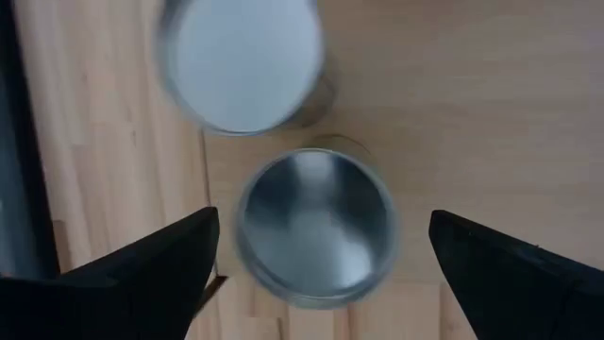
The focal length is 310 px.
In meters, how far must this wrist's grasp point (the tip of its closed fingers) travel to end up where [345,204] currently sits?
0.01

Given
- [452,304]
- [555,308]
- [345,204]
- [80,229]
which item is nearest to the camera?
[555,308]

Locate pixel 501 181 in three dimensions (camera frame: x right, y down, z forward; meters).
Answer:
(0.130, 0.006, 0.200)

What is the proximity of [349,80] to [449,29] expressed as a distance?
0.07 meters

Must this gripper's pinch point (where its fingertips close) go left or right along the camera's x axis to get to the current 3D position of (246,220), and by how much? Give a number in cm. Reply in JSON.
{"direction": "left", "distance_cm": 3.4}

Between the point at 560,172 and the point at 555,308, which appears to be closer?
the point at 555,308

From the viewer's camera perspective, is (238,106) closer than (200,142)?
Yes

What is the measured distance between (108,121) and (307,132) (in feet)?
0.63

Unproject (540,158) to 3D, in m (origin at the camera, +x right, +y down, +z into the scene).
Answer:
(0.152, -0.010, 0.195)

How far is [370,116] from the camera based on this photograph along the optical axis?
20.6cm

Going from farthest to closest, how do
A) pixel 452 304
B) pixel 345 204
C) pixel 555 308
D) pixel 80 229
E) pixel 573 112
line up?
pixel 80 229 → pixel 452 304 → pixel 573 112 → pixel 345 204 → pixel 555 308

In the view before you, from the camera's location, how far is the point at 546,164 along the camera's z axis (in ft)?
0.64

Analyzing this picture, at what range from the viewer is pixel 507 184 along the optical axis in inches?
7.88

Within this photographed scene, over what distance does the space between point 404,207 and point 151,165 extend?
0.723 ft

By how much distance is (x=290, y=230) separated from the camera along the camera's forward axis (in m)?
0.12

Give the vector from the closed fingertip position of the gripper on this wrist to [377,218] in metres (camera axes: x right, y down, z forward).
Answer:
(0.018, -0.002, 0.008)

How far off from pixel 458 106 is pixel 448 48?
3.7cm

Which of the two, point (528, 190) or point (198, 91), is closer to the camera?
point (198, 91)

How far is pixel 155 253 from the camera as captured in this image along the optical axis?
70mm

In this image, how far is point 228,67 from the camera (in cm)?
11.9

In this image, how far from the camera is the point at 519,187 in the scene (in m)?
0.20

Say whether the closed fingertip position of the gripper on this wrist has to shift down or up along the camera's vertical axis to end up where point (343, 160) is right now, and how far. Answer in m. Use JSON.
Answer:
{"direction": "up", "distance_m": 0.024}

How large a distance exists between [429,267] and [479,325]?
0.460ft

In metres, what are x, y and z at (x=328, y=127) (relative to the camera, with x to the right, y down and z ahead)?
(0.017, -0.031, 0.211)

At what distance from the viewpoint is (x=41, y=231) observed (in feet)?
0.98

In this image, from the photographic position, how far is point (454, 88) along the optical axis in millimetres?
195

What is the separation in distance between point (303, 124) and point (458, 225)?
0.14 m
